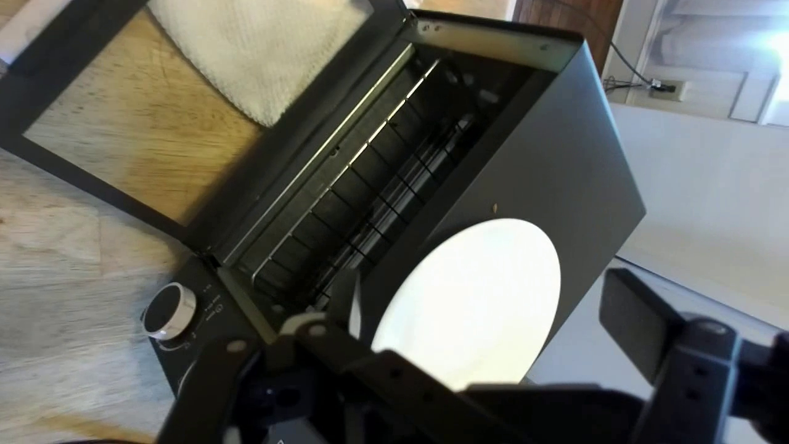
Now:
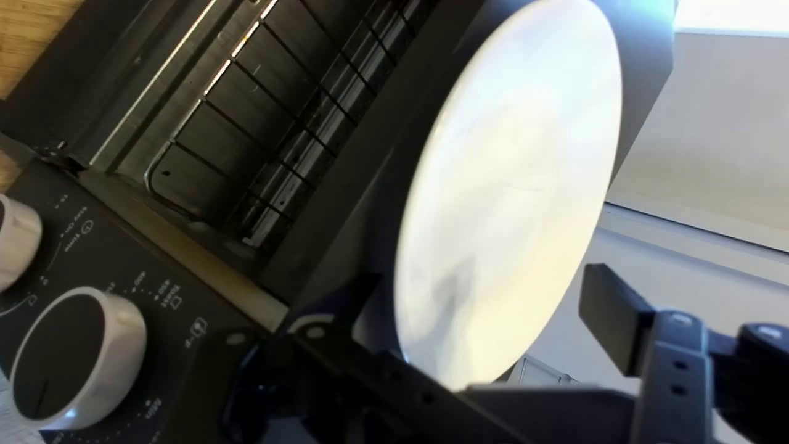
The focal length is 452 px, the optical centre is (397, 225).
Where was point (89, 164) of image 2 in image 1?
[222, 262]
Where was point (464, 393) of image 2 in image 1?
on the gripper
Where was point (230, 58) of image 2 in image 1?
[312, 194]
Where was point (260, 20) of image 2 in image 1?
[334, 168]
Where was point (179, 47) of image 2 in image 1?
[281, 195]
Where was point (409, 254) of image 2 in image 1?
hidden
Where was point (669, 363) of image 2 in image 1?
on the gripper
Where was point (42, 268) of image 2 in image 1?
[193, 328]
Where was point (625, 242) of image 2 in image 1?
hidden
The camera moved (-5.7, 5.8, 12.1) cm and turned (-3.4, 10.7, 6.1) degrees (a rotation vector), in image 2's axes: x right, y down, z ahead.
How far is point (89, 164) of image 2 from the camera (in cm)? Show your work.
In image 1: (222, 262)
Lens distortion: small
With the camera's turn undone = (222, 262) rotated by (3.4, -10.7, -6.1) degrees = (121, 262)
Disparity in y = 262 − 164 = 98 px
Pixels from centre = 262 − 225 = 37 px
Depth = (focal length × move down − pixels from centre × move ahead) / disparity = (452 × 5.8 − 37 × 12.1) / 98 = (2621.6 − 447.7) / 98 = 2173.9 / 98 = 22.2 cm
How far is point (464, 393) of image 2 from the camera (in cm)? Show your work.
In image 1: it moves with the camera, so can't triangulate
Depth ≈ 9.5 cm
